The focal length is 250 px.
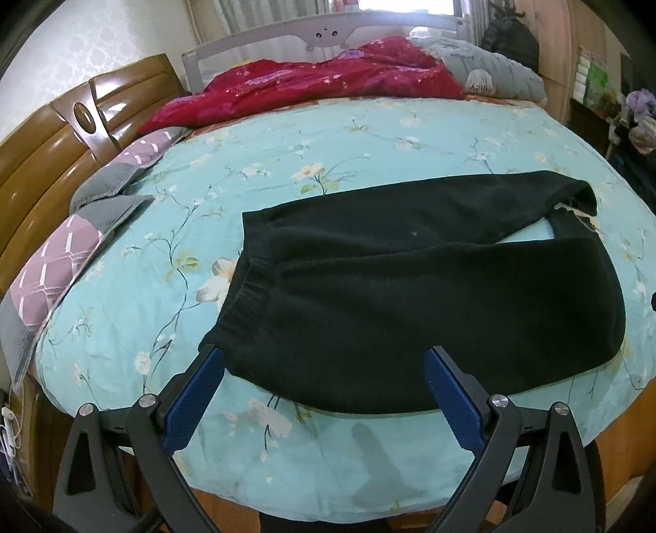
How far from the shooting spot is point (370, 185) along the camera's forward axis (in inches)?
15.18

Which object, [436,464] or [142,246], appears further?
[142,246]

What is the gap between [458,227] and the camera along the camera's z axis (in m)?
0.287

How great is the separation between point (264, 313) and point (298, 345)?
46mm

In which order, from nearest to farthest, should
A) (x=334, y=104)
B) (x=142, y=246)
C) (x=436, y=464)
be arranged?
(x=436, y=464) → (x=142, y=246) → (x=334, y=104)

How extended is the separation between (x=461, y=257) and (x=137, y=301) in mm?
427

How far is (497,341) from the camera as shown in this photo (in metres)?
0.185

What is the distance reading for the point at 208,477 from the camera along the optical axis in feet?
0.528

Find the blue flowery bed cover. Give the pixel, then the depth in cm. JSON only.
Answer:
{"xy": [328, 156], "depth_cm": 47.1}

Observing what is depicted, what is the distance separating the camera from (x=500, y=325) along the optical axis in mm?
191

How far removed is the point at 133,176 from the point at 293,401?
2.606 ft

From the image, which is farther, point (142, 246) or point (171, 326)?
point (142, 246)

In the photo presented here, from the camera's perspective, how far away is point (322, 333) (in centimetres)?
22.4

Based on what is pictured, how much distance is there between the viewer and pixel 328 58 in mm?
1193

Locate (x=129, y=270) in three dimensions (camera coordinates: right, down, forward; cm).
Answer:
(-34.0, -0.9, 35.1)

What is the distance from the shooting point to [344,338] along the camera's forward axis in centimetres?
21.8

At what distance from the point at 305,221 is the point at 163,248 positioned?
25.3 cm

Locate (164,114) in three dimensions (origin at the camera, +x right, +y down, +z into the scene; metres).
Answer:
(-0.724, -0.737, 0.813)
